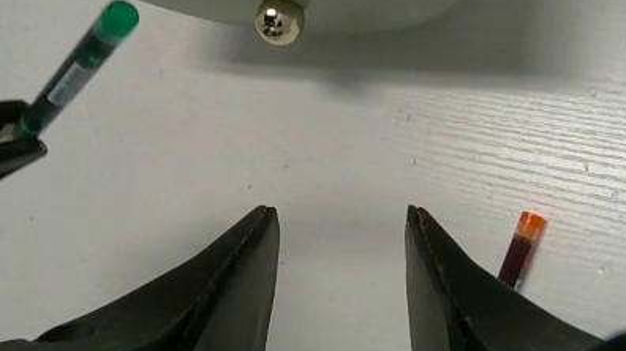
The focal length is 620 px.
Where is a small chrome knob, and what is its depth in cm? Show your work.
Pixel: (280, 16)
Edge pixels: (256, 22), (304, 22)
Apparent span = 304 - 256 = 48 px
True span ≈ 2.2 cm
Depth = focal length × true span / apparent span = 620 × 2.2 / 48 = 28.4 cm
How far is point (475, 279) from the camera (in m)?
0.099
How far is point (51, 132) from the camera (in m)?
0.457
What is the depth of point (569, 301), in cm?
25.6
